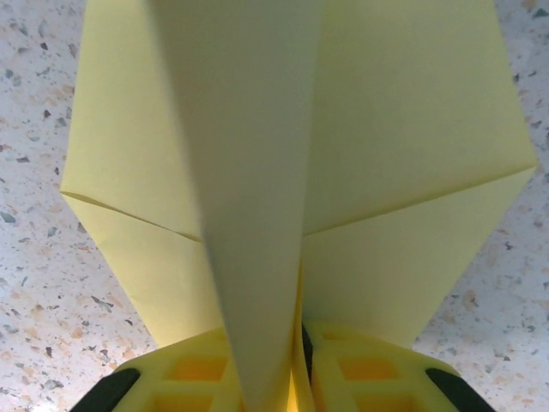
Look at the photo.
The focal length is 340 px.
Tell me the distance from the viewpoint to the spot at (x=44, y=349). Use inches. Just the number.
4.0

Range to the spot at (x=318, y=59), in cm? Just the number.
7.5

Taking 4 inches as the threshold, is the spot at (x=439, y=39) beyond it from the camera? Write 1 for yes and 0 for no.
0

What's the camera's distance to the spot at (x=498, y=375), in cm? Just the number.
9.1

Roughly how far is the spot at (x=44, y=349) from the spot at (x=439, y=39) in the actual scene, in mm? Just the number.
136

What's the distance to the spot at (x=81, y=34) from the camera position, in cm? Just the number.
7.8

